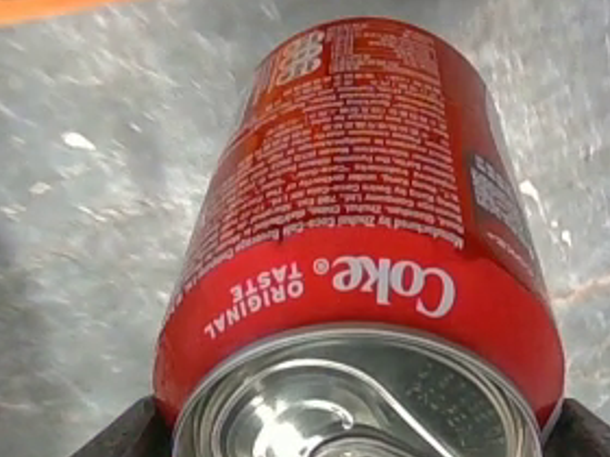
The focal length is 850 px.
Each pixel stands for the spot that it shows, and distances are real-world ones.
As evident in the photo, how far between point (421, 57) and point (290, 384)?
7.8cm

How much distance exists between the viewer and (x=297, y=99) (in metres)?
0.15

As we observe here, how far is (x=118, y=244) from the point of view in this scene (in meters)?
0.33

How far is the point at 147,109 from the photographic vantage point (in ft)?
1.01

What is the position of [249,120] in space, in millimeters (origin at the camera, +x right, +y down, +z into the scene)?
(-10, -19, 159)

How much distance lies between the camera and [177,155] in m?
0.31

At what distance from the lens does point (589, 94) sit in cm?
28.7

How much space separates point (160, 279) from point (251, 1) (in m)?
0.11

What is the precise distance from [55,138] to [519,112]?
0.16m

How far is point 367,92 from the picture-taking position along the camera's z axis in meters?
0.15

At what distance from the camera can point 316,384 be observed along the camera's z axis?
114 mm

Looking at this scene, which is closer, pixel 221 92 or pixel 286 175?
pixel 286 175

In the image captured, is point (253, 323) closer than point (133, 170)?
Yes

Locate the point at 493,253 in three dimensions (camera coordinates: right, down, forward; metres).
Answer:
(0.027, 0.004, 0.120)

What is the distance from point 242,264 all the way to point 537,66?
0.20m

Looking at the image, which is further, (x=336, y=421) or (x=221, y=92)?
(x=221, y=92)

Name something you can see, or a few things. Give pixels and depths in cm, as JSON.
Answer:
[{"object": "red Coke can", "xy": [358, 286], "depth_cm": 11.1}]

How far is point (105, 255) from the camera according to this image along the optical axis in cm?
33.5
